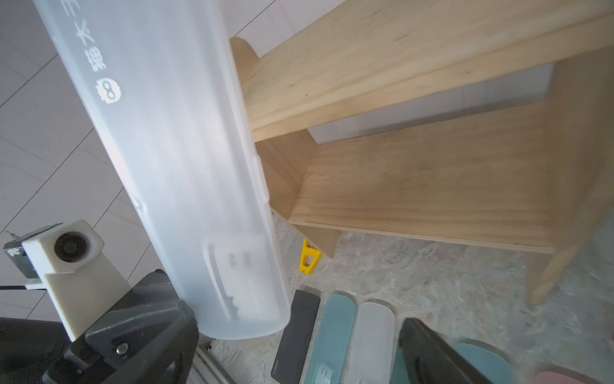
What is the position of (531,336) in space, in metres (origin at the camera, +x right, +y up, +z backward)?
(0.364, -0.196, -0.335)

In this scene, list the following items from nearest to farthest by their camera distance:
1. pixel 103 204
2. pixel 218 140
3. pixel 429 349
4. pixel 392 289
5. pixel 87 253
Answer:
pixel 429 349 → pixel 218 140 → pixel 87 253 → pixel 392 289 → pixel 103 204

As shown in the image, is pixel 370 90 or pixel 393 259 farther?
pixel 393 259

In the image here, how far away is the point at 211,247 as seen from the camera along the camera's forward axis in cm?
13.1

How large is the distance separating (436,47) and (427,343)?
14.8 centimetres

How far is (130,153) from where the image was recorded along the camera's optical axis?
0.104 meters

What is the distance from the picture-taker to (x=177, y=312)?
154 mm

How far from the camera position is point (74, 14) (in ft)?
0.288

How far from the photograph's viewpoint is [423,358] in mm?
81

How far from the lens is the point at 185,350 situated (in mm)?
81

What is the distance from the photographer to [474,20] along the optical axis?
0.121 metres

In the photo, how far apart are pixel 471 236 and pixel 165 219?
0.318m

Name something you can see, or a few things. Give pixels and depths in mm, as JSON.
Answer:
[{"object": "case", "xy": [172, 165], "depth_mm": 105}]

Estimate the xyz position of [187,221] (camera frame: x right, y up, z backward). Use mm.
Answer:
(-64, -11, -124)

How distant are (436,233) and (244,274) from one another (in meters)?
0.264

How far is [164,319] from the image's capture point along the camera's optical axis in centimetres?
15.7

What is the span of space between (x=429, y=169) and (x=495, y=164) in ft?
0.252

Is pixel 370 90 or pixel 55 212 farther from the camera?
pixel 55 212
